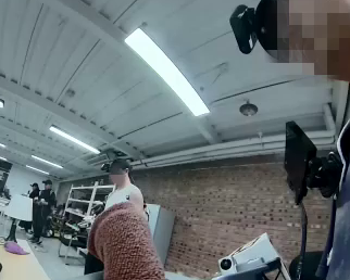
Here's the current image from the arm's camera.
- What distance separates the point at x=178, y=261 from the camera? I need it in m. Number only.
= 2.30
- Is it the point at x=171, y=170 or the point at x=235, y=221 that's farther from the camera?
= point at x=171, y=170
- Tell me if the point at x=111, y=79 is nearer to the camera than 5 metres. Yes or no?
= yes
